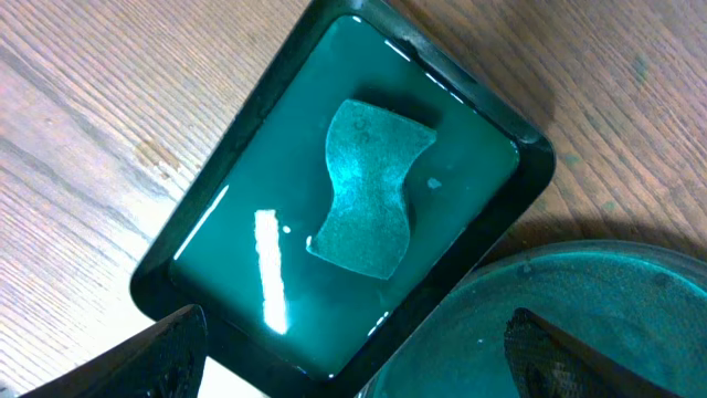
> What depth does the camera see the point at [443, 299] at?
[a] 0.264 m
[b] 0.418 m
a
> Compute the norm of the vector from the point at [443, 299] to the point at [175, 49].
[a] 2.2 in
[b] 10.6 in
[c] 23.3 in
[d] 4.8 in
b
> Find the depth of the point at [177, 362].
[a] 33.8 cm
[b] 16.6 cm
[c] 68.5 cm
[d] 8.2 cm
d
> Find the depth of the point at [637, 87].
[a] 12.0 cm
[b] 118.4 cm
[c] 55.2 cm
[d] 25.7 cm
d
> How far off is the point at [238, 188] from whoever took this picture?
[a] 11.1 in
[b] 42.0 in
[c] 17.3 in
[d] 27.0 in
a
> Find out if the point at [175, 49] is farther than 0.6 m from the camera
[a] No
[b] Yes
a
